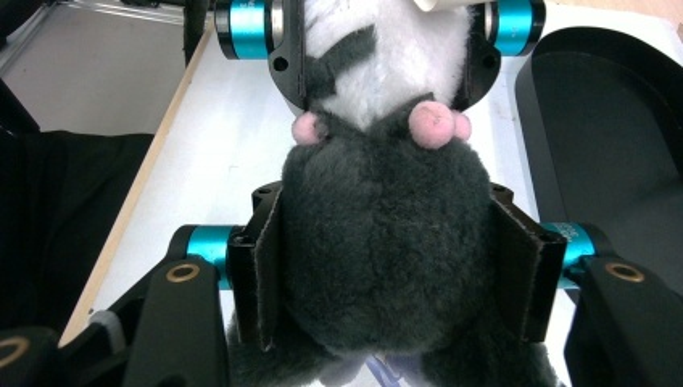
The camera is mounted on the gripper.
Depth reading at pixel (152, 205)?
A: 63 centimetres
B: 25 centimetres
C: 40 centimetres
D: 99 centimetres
B
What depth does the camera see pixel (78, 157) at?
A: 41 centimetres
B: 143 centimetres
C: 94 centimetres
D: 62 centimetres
A
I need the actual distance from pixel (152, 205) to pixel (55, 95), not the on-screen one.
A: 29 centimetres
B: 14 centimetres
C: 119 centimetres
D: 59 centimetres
C
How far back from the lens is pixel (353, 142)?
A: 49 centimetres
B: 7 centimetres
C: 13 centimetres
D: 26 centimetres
B
